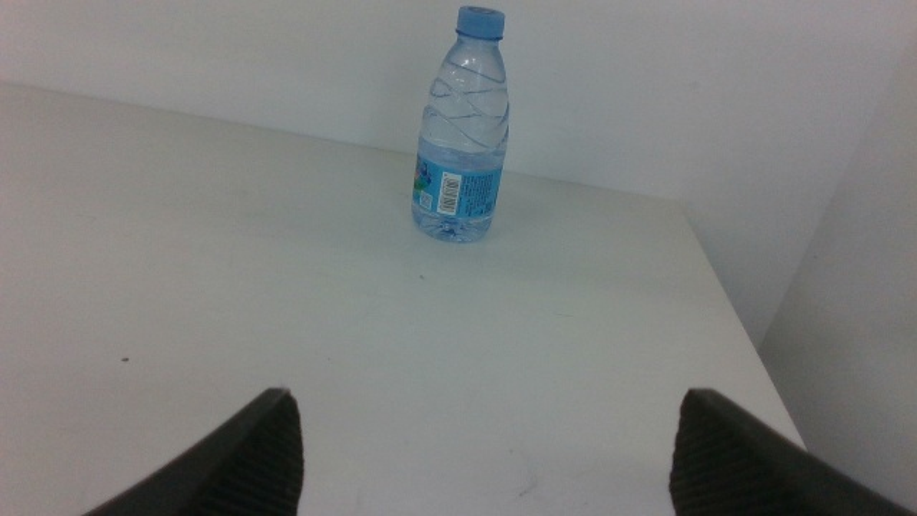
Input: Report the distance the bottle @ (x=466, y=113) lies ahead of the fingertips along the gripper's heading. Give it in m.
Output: 0.353 m
